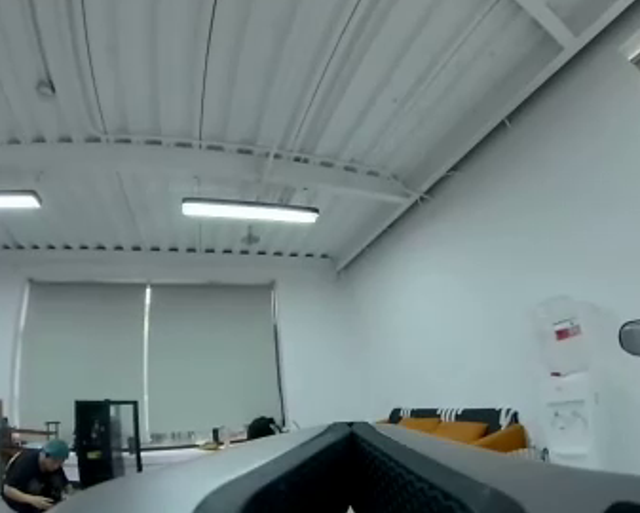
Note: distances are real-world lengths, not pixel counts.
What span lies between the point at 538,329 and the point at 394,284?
1.871 metres

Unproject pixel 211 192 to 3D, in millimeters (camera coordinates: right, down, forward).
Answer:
(-1050, -623, 2706)

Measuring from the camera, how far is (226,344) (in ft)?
11.998

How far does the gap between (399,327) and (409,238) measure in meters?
1.000

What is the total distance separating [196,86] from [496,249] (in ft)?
7.974

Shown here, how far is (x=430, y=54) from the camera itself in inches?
62.62

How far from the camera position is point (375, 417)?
3.322 metres

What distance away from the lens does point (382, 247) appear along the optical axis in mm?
3474

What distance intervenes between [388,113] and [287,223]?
1757mm

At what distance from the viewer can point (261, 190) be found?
106.80 inches

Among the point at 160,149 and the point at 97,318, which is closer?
the point at 160,149

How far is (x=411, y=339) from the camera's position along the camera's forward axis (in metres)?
2.846

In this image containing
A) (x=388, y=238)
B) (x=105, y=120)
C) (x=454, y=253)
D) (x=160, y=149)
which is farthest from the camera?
(x=388, y=238)

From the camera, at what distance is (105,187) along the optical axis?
2349 millimetres

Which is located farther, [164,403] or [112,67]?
[164,403]

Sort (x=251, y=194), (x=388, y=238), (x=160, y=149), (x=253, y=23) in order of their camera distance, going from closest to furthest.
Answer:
(x=253, y=23) → (x=160, y=149) → (x=251, y=194) → (x=388, y=238)

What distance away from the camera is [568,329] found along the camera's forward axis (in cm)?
122.4

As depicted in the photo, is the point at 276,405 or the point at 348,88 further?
the point at 276,405

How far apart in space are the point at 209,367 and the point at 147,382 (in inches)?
32.30

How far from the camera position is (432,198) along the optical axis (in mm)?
2709

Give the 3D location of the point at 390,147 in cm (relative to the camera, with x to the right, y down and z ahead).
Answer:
(60.2, -96.6, 239.9)

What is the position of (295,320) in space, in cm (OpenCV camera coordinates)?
(-35.4, 89.0, 394.7)

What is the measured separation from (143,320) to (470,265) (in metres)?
3.835
